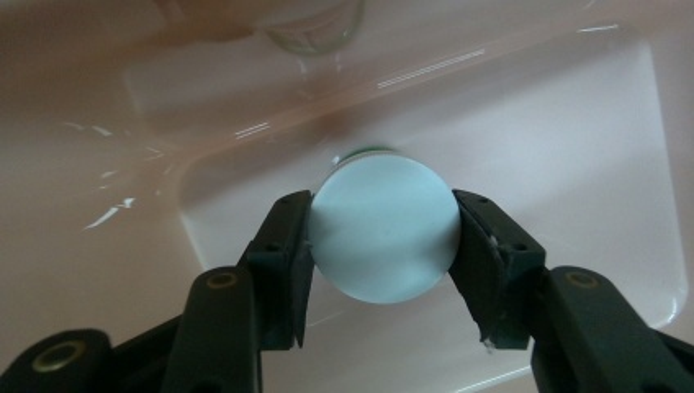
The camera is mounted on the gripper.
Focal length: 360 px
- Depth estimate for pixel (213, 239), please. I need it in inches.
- approx. 5.8 in
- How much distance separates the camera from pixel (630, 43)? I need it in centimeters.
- approx. 14.2 cm
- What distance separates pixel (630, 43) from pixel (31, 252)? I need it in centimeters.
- approx. 25.9 cm
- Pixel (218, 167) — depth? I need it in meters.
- approx. 0.142 m
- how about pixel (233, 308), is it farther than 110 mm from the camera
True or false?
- false
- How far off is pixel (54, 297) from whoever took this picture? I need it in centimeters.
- approx. 15.0 cm
